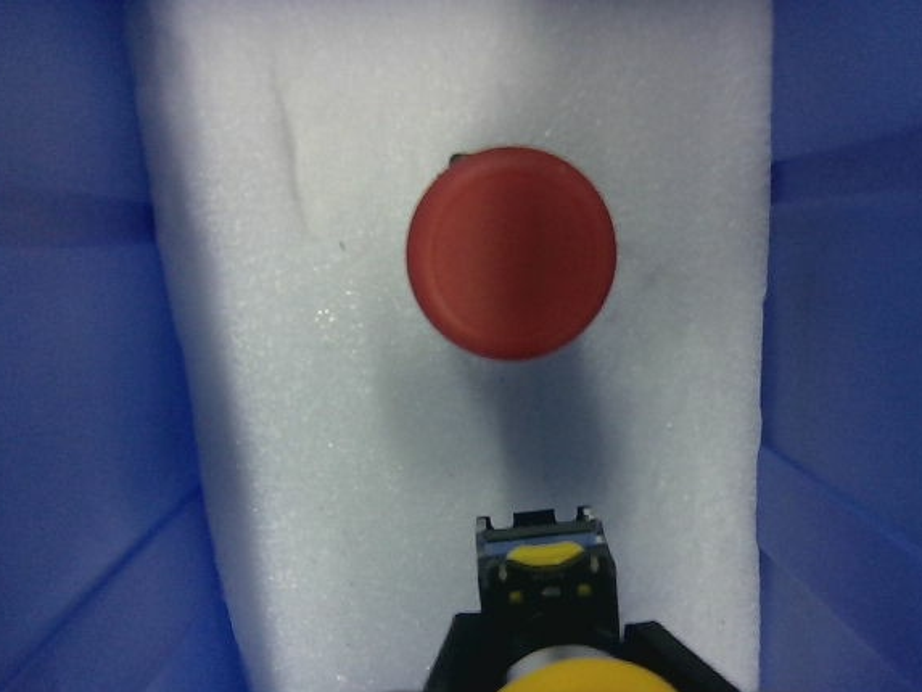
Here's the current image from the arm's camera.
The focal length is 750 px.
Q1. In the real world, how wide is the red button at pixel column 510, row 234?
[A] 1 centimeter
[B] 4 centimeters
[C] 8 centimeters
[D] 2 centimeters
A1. B

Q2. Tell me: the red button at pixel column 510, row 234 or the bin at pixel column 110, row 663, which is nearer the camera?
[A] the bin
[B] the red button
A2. B

